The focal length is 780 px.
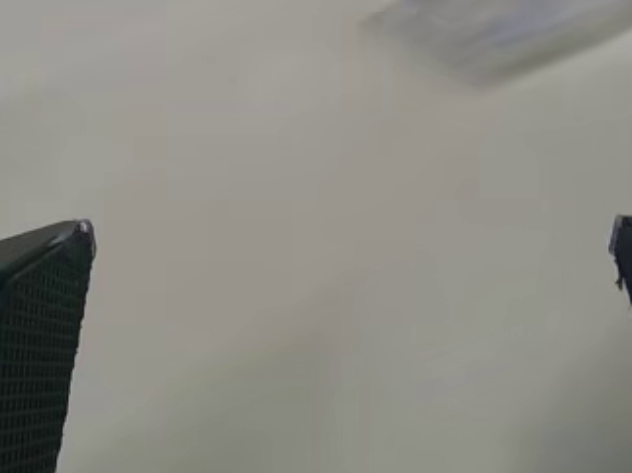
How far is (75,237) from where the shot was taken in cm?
9.5

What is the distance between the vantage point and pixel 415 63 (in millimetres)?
219

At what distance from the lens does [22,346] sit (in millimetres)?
77

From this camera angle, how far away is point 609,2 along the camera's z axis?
23.4 centimetres

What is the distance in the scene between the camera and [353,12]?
0.789 ft

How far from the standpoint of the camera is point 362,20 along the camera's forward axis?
0.237 m

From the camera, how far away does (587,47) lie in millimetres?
219

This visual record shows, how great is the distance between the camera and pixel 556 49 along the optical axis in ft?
0.720

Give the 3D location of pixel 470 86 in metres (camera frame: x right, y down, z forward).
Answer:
(0.042, -0.041, 0.210)

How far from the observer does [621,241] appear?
0.335 ft
